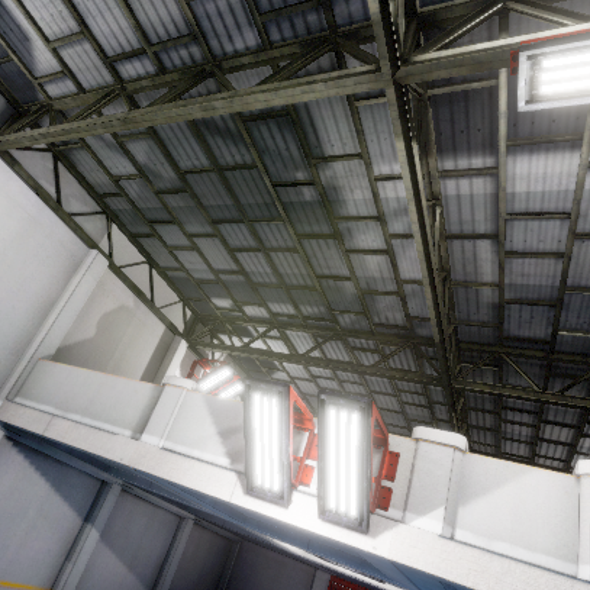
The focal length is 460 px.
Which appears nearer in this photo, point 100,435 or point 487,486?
point 487,486

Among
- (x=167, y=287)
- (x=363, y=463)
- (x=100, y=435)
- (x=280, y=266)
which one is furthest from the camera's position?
(x=167, y=287)

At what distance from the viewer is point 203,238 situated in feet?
35.9

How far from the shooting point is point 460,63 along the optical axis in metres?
4.82

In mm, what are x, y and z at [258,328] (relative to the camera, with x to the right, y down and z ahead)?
(-1183, 1026, 14182)

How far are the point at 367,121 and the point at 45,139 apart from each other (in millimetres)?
5396

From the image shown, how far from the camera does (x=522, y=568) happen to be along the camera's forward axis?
15.9ft

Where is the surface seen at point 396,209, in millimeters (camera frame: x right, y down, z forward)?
(1717, -1491, 8375)

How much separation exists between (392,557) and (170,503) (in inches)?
399

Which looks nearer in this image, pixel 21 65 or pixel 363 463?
pixel 363 463

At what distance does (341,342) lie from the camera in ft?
43.6

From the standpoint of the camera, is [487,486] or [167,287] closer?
[487,486]

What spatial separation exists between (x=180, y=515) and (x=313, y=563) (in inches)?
167

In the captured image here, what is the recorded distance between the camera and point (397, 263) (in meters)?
9.60

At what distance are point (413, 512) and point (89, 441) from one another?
5.17 metres

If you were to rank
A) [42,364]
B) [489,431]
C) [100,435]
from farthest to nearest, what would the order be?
[489,431]
[42,364]
[100,435]

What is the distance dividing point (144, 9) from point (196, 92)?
1.35 meters

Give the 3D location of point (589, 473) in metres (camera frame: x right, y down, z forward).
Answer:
(3.00, 1.85, 5.12)

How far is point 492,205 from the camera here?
773 cm

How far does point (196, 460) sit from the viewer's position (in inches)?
260

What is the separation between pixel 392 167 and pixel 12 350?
318 inches

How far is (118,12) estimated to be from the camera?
6.62m

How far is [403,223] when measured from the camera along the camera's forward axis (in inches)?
340
